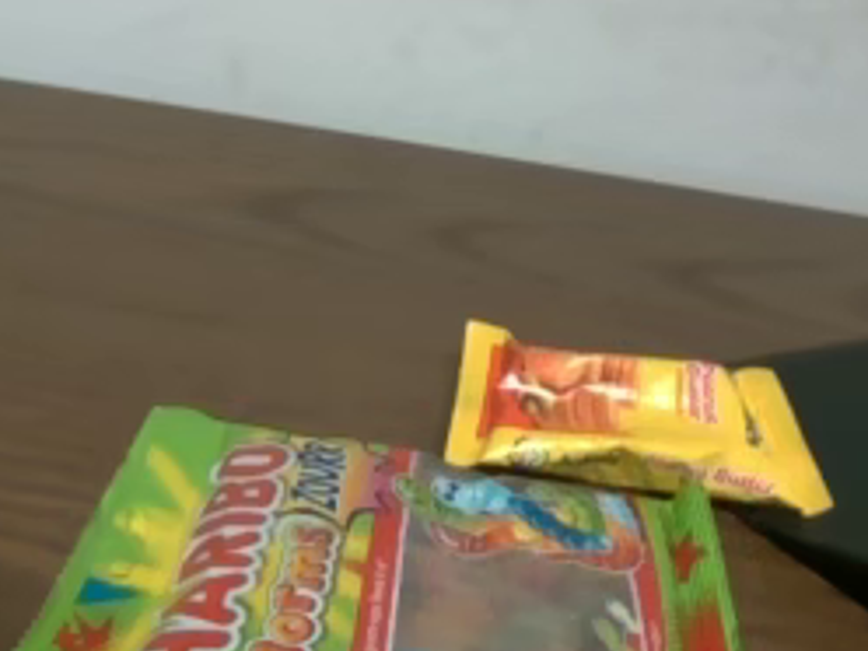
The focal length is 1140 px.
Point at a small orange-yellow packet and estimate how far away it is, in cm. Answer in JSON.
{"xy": [624, 421], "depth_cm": 37.8}
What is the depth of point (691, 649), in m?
0.303
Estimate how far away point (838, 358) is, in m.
0.475
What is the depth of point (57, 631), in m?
0.297
